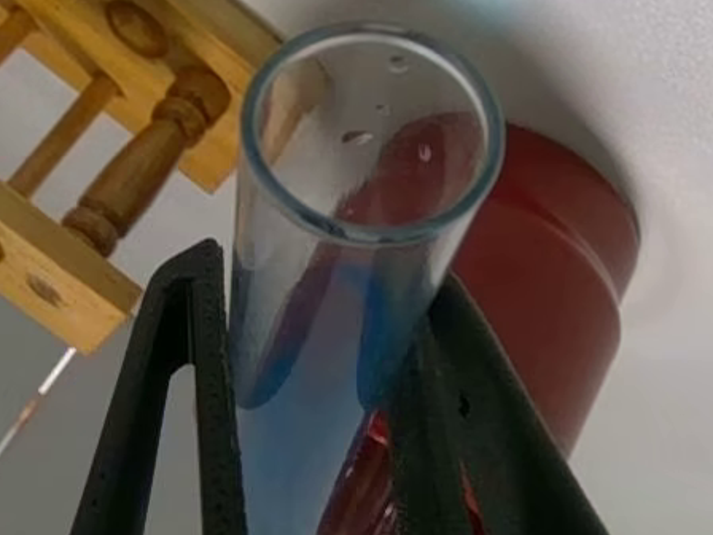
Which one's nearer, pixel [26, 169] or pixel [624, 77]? pixel [624, 77]
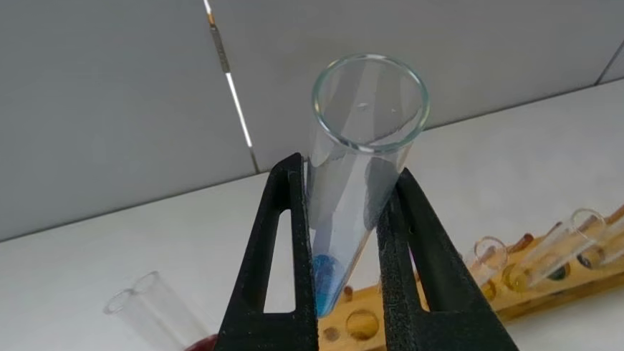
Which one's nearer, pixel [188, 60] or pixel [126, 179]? pixel [188, 60]
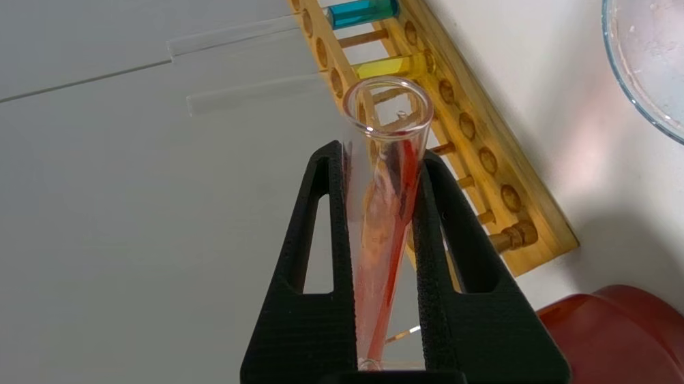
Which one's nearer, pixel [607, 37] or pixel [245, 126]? pixel [607, 37]
